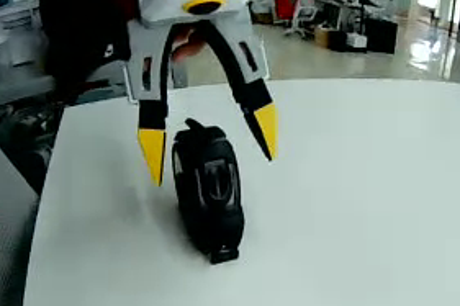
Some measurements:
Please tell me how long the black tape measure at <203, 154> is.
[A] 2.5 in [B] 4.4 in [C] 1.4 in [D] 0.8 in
B

